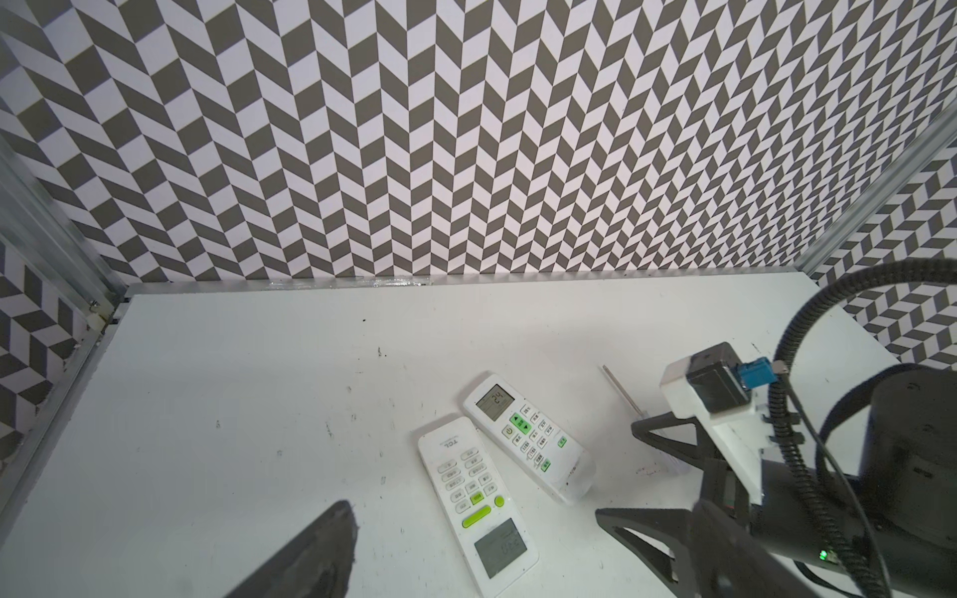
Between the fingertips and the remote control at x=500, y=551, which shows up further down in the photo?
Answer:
The remote control at x=500, y=551
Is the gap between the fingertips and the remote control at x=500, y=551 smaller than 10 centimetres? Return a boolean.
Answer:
False
